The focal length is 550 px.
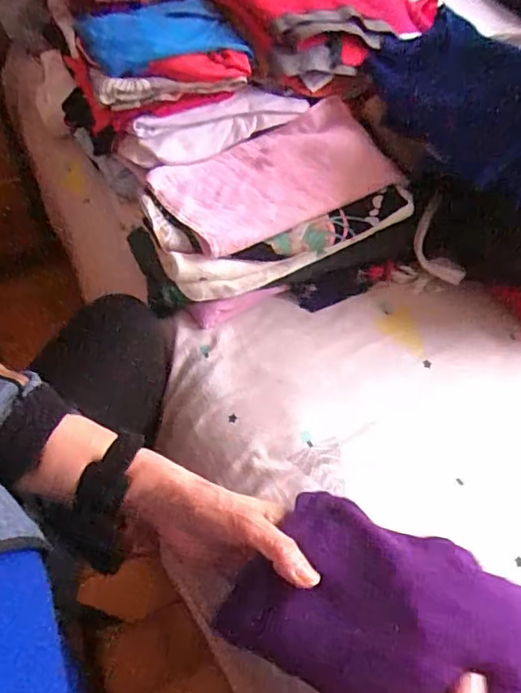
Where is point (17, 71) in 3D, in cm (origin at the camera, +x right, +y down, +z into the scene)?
(-45.8, -52.0, 101.9)

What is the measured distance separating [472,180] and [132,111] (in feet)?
1.425

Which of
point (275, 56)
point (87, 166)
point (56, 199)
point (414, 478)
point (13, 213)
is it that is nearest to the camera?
point (414, 478)

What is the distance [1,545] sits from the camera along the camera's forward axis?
1.012 feet

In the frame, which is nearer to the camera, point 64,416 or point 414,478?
point 64,416

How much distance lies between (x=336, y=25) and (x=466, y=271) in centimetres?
36.3

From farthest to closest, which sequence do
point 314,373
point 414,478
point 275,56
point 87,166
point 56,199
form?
1. point 56,199
2. point 87,166
3. point 275,56
4. point 314,373
5. point 414,478

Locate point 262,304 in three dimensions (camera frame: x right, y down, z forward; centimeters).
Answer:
(0.2, -5.2, 68.2)

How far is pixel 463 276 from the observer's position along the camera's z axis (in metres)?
0.711

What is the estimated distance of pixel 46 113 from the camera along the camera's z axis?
3.009 ft

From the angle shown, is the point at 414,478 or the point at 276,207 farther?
the point at 276,207

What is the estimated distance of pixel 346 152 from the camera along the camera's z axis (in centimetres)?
72.4

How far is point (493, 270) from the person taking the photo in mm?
695

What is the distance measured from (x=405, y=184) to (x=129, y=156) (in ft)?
1.179

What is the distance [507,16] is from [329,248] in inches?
42.60

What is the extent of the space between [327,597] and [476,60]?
680 millimetres

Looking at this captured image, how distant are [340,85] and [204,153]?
0.221 metres

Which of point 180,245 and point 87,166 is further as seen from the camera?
point 87,166

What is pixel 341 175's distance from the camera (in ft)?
2.317

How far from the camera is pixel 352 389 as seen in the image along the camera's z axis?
2.048 feet

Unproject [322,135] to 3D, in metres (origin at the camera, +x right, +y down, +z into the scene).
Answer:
(0.085, -0.289, 0.740)

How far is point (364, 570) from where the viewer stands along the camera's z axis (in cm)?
37.6

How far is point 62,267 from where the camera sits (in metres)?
1.113
